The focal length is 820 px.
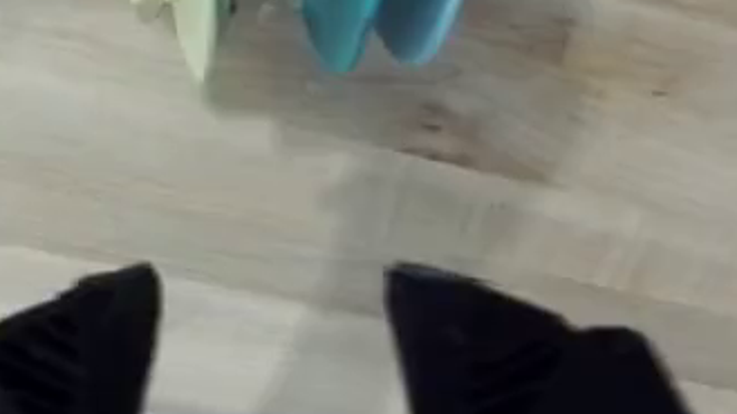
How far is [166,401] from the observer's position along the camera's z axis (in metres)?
0.433

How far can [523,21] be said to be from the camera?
1.214 feet

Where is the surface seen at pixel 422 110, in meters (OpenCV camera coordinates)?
(0.023, -0.044, 0.381)

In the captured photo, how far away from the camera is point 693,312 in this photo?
0.454 meters

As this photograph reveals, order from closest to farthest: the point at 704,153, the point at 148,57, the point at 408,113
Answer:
the point at 148,57, the point at 408,113, the point at 704,153

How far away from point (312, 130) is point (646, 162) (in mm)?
161

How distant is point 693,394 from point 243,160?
0.949ft

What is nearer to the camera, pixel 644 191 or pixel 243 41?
pixel 243 41

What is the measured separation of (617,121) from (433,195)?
90 mm

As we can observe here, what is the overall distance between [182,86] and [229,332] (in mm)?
134

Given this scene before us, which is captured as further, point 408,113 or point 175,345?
point 175,345

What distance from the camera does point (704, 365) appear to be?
0.472 m

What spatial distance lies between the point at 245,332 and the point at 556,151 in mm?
178

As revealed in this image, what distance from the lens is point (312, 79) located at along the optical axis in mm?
366

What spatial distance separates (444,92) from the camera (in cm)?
37.9

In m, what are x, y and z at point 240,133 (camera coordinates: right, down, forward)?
(-0.059, -0.034, 0.372)

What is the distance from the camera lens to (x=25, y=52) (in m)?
0.341

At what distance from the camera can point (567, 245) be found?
0.424m

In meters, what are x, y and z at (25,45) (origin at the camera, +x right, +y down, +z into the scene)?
(-0.148, -0.070, 0.340)

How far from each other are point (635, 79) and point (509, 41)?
6.2 centimetres

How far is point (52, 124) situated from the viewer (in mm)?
357

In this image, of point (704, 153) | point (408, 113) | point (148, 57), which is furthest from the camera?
point (704, 153)

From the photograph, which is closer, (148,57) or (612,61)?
(148,57)
